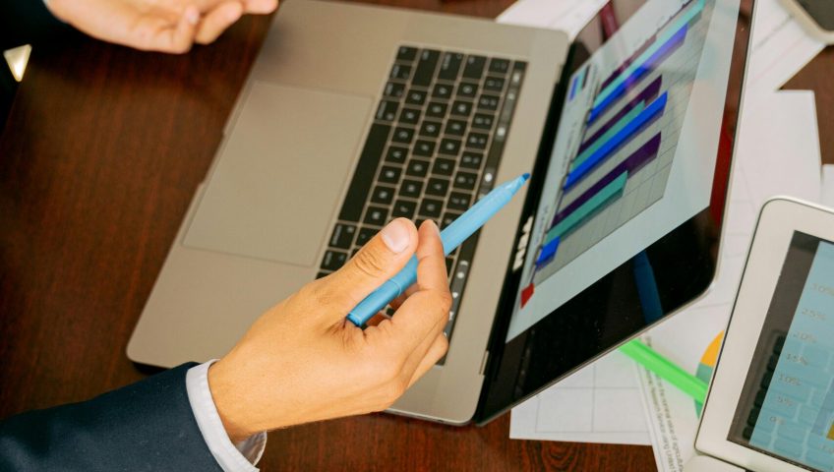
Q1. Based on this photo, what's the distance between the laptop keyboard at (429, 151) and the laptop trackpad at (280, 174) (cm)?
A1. approx 11.3 cm

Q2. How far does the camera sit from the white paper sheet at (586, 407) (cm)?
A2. 80.5 cm or so.

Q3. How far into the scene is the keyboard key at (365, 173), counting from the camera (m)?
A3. The depth is 0.915 m.

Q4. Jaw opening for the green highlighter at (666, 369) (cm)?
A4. Just about 1.3 cm.

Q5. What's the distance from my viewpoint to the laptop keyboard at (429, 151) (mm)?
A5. Around 920 mm.

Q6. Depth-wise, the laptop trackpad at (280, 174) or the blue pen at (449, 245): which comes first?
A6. I'd say the blue pen.

